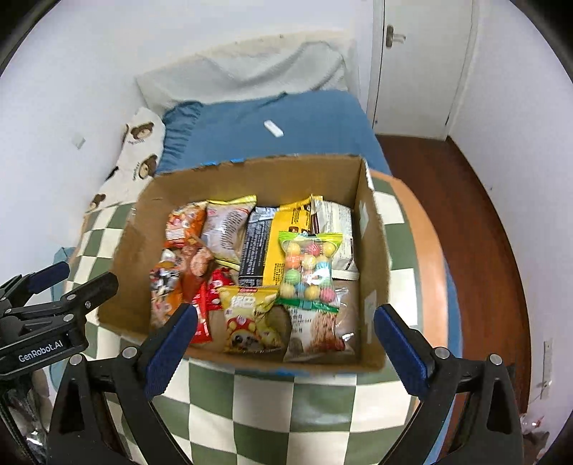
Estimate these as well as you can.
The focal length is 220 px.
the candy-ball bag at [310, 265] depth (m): 0.259
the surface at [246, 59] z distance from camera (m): 1.158
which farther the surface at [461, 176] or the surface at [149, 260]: surface at [461, 176]
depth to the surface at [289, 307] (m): 0.262
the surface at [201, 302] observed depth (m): 0.307
